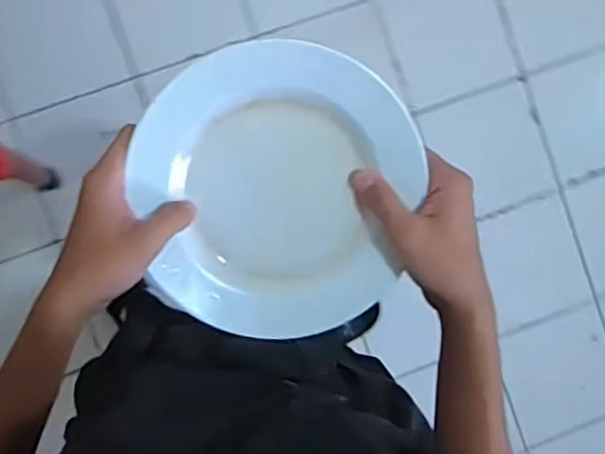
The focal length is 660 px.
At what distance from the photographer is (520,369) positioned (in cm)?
169.4

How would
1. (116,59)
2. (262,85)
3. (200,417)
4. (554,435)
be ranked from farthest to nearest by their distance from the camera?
(554,435) → (116,59) → (262,85) → (200,417)

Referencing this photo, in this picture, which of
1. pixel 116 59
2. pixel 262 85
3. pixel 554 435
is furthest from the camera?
pixel 554 435

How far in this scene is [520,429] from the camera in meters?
1.687

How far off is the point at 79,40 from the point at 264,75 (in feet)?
3.942

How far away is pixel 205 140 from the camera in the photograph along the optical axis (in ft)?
1.605

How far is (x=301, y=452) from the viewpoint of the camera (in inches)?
14.53

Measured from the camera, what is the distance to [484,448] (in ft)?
1.568

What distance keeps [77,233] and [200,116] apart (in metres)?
0.122

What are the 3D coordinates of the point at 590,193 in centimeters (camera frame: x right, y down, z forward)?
(71.3, -8.2, 163.6)

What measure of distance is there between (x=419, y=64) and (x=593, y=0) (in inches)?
18.95

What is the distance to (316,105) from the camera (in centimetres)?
48.9

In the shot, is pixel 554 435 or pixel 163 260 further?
pixel 554 435

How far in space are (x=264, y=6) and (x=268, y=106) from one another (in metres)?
1.174

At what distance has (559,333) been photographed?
5.527 feet

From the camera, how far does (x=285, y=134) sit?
497 mm

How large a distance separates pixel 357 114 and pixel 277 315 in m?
0.169

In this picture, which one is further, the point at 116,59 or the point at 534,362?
the point at 534,362

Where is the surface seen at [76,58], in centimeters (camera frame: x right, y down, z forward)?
(-53.5, -39.8, 153.8)

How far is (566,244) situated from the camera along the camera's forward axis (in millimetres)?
1654

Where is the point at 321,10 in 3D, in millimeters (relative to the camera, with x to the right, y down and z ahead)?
(46, -523, 1586)

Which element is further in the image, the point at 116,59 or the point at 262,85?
the point at 116,59

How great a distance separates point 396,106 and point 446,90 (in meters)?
1.230
